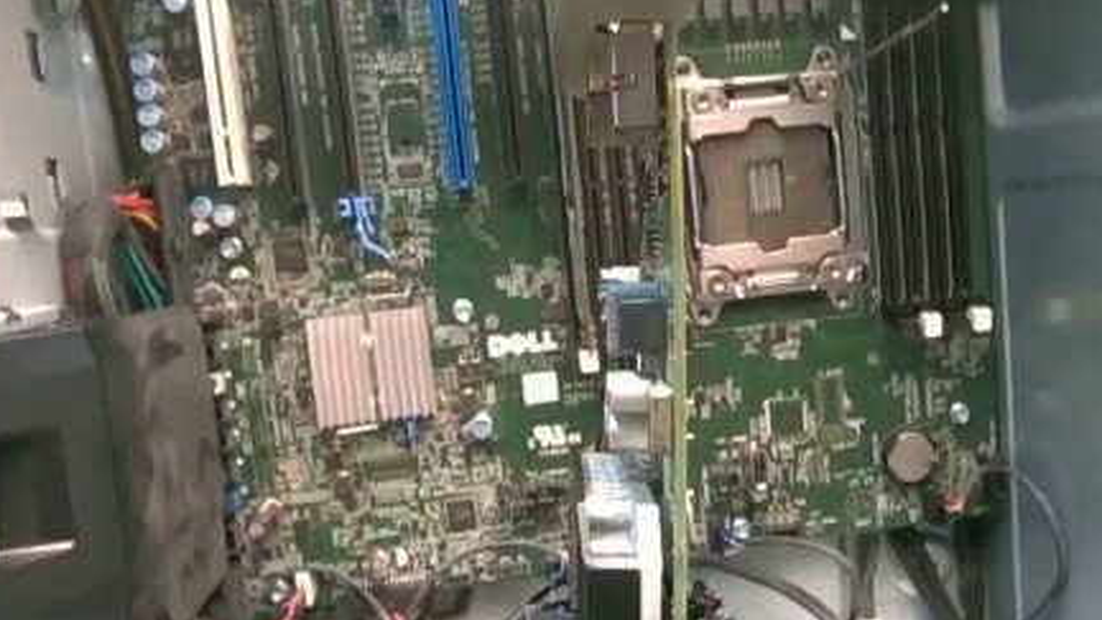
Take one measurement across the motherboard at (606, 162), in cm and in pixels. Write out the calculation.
Real size ~ 31.0 cm
Endpoints: (161, 209), (976, 124)
Size in the image = sqrt((976 - 161)**2 + (209 - 124)**2) = 819 px
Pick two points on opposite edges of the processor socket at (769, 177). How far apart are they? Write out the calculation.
Real size ~ 8.3 cm
Endpoints: (760, 78), (780, 294)
Size in the image = sqrt((780 - 760)**2 + (294 - 78)**2) = 217 px
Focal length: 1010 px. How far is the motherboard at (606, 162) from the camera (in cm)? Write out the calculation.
Distance from the camera = focal length * real size / size in the image = 1010 * 31.0 / 819 = 38.2 cm
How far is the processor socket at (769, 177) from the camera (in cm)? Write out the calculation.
Distance from the camera = focal length * real size / size in the image = 1010 * 8.3 / 217 = 38.6 cm
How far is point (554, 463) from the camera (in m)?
0.394
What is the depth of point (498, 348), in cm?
38.5
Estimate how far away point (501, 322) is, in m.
0.386
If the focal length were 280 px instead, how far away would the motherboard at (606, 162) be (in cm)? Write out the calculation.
Distance from the camera = focal length * real size / size in the image = 280 * 31.0 / 819 = 10.6 cm
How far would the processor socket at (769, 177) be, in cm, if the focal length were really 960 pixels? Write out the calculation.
Distance from the camera = focal length * real size / size in the image = 960 * 8.3 / 217 = 36.7 cm
